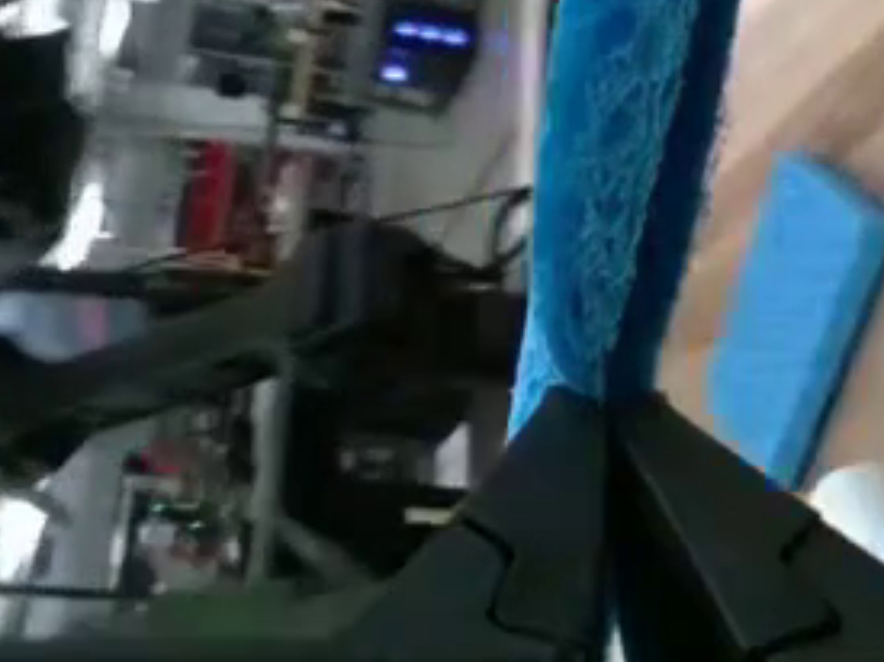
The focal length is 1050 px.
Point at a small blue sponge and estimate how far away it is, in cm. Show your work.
Pixel: (625, 120)
Edge pixels: (539, 148), (701, 174)
Span in the image = √((701 - 539)² + (174 - 148)²) = 164 px
Real span ≈ 1.5 cm
Distance = focal length × real span / span in the image = 1050 × 1.5 / 164 = 9.6 cm
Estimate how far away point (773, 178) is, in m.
0.378
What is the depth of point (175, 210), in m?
5.920
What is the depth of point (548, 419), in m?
0.095
